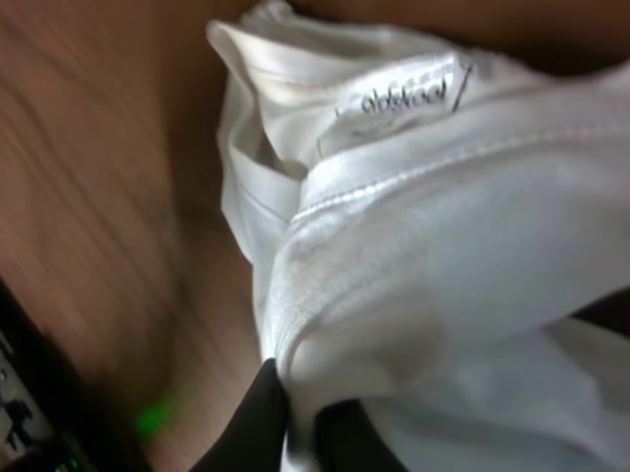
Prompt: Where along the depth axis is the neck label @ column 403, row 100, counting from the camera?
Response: around 6.3 inches

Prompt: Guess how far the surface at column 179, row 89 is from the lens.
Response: around 9.5 inches

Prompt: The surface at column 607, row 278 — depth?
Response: around 5.7 inches

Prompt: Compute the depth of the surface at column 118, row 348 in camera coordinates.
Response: around 11.4 inches

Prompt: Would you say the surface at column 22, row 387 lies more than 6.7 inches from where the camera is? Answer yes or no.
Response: yes

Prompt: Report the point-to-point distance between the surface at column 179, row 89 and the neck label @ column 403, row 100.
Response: around 5.6 inches

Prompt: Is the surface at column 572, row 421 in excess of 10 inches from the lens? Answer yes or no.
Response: no

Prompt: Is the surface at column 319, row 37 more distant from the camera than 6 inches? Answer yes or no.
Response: yes

